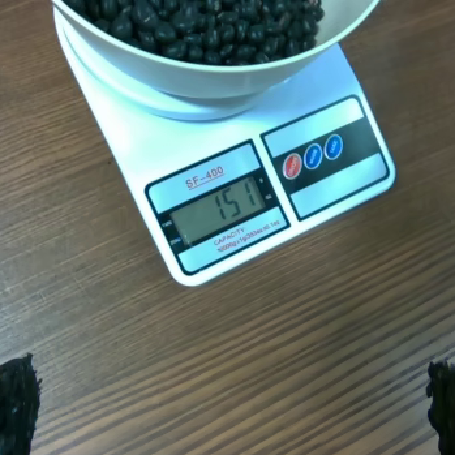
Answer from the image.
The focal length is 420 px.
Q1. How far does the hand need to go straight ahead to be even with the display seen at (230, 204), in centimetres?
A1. About 15.3 cm, forward only.

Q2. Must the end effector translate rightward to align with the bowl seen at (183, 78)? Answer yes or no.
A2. No.

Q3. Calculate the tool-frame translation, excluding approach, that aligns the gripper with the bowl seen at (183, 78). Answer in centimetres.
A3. It's 2.4 cm to the left and 5.4 cm up.

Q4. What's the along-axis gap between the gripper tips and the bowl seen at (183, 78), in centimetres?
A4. That'd be 10.7 cm.

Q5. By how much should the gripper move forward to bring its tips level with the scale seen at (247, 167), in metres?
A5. 0.164 m from the fingertips.

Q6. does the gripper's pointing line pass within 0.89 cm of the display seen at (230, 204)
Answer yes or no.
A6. No.

